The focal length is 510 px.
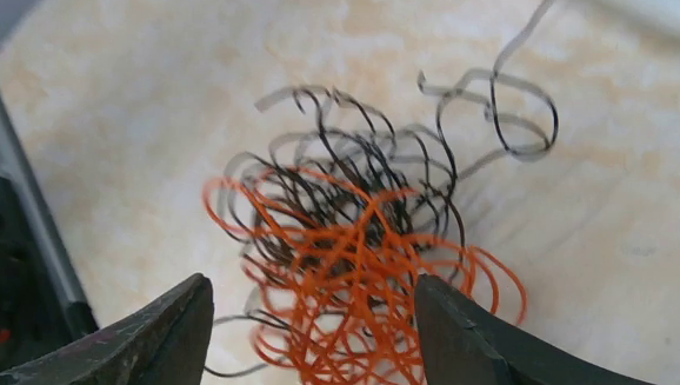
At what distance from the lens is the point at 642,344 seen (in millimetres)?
182

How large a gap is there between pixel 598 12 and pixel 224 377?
249 mm

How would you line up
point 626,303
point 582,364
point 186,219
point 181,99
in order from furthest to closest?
point 181,99 → point 186,219 → point 626,303 → point 582,364

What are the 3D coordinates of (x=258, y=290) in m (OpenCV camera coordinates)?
(-0.043, 0.051, 0.261)

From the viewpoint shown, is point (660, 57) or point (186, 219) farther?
point (186, 219)

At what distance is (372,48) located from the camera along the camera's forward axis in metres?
0.286

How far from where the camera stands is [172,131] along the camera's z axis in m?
0.335

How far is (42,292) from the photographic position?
32.3 centimetres

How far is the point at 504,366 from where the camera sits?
0.083 meters

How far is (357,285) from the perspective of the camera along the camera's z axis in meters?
0.208

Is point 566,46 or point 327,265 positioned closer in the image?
point 327,265

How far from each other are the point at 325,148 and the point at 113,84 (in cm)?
20.5

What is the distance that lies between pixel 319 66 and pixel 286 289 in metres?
0.130

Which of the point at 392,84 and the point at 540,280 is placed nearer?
the point at 540,280

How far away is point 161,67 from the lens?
1.195 feet

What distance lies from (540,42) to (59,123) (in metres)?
0.352

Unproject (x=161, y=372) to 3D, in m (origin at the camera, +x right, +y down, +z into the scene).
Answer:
(-0.037, 0.038, 0.104)

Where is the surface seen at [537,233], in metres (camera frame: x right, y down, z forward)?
(0.082, 0.017, 0.212)

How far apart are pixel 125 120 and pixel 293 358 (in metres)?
0.226

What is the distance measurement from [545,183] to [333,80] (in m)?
0.130

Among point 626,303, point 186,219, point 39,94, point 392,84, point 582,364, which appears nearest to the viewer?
point 582,364

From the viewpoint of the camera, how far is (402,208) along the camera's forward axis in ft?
0.766

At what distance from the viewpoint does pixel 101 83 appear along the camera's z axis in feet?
1.286
